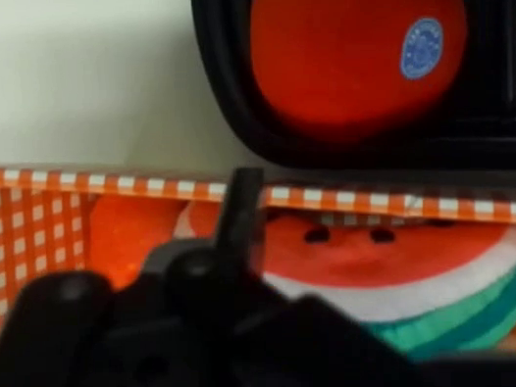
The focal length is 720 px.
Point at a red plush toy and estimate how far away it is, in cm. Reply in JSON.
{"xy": [358, 8], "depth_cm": 25.1}
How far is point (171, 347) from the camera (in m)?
0.113
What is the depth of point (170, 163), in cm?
34.7
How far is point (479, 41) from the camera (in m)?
0.310
